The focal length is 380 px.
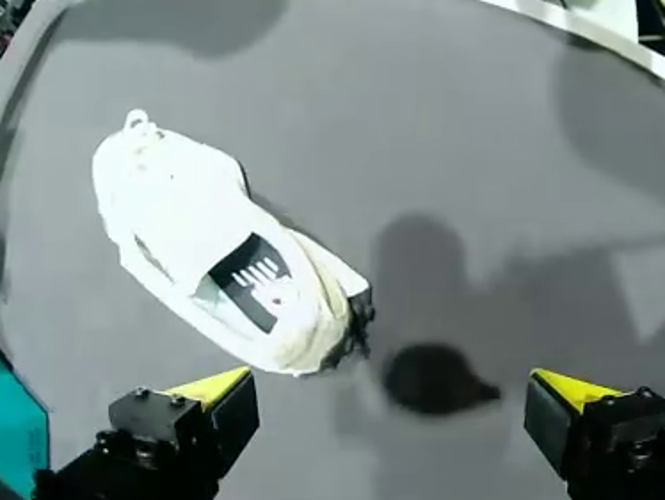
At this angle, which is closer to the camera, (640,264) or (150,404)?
(150,404)

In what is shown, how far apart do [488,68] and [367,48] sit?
11.5 centimetres

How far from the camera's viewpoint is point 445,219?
28.4 centimetres

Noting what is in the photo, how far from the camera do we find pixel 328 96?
1.048ft

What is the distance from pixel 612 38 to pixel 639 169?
163 mm

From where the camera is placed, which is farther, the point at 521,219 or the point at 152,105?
the point at 152,105

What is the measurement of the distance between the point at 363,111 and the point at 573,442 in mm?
296

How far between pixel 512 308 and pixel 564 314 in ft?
0.15

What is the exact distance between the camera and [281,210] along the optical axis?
12.26 inches

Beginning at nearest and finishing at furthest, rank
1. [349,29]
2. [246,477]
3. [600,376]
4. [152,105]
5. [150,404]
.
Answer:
[150,404] → [600,376] → [246,477] → [349,29] → [152,105]

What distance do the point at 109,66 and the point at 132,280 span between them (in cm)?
29.2

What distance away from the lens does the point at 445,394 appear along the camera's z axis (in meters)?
0.27

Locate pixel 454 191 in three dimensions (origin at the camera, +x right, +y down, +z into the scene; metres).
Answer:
(0.096, -0.047, 0.286)

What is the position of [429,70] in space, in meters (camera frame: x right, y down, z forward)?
(0.082, -0.163, 0.305)

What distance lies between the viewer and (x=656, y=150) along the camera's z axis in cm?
25.1

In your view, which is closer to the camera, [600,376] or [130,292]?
[600,376]

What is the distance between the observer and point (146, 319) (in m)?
0.33

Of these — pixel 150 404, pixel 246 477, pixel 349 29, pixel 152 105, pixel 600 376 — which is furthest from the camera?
pixel 152 105

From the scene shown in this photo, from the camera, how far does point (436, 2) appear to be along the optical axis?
0.32 meters

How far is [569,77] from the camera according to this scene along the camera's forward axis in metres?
0.28

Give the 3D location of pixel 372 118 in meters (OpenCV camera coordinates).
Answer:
(0.031, -0.112, 0.308)

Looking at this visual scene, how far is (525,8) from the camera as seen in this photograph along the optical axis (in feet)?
0.98

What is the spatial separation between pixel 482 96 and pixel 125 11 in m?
0.52
